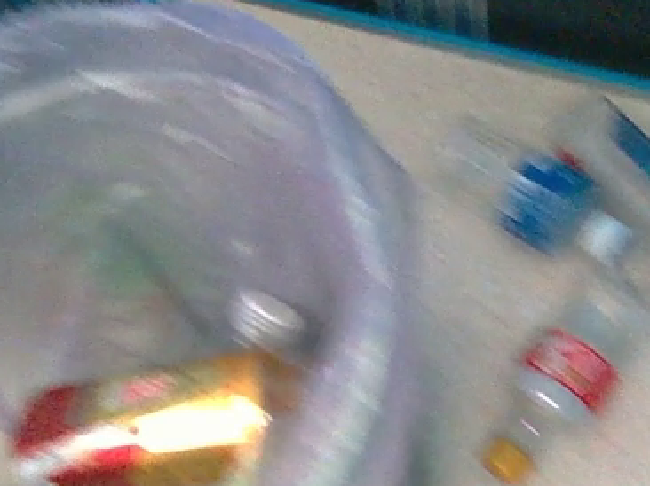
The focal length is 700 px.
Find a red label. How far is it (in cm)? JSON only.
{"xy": [562, 355], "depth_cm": 43.2}
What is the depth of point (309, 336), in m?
0.437
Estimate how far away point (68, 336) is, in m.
0.402
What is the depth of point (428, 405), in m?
0.500
